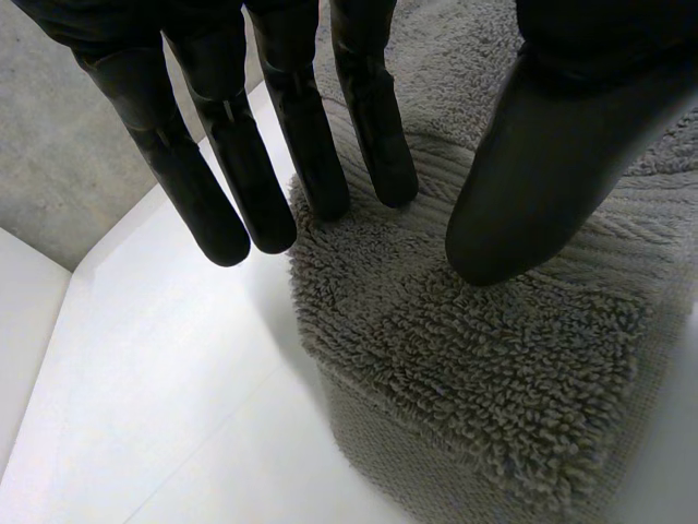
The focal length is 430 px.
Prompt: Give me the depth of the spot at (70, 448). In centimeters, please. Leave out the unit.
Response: 25.5

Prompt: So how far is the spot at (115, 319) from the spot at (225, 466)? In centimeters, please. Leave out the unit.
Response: 23.4

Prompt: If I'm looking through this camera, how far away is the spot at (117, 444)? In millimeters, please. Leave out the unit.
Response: 222

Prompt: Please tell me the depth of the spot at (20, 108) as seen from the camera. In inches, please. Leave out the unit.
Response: 20.6

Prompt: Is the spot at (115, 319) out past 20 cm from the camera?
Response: yep

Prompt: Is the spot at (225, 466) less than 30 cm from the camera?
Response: yep

